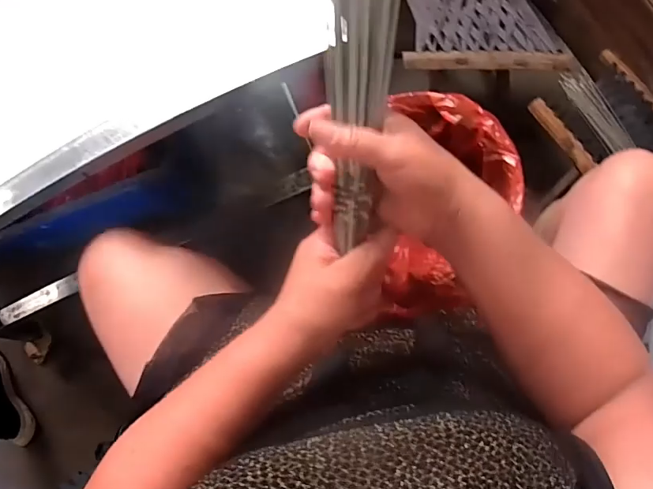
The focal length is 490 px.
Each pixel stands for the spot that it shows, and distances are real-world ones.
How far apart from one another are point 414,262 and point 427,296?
0.049 metres

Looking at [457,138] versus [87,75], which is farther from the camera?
[457,138]

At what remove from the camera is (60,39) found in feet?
1.633

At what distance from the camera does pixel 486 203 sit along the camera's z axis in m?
0.325

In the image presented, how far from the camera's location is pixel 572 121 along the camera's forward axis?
2.190 feet

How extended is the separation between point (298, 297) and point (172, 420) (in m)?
0.127

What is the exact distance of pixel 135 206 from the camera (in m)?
0.875

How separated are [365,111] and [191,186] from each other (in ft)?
2.270

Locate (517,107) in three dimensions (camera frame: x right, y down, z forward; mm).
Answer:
(372, -264, 861)

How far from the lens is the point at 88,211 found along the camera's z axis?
0.863m

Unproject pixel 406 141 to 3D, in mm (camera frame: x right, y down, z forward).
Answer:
(54, -69, 319)

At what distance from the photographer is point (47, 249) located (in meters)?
0.918

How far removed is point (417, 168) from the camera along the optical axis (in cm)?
31.1

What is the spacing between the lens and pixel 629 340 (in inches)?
11.98

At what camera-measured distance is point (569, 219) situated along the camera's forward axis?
479 millimetres

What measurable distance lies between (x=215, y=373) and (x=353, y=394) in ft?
0.397

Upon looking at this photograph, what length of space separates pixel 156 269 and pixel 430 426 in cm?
32.7

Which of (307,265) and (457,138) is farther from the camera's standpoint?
(457,138)

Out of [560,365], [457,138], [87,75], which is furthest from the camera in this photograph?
[457,138]

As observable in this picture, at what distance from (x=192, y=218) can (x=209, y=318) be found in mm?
450

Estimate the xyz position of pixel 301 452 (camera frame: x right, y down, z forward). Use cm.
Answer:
(-1.3, 12.0, 26.2)

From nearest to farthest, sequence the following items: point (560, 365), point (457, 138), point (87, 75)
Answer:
point (560, 365) → point (87, 75) → point (457, 138)
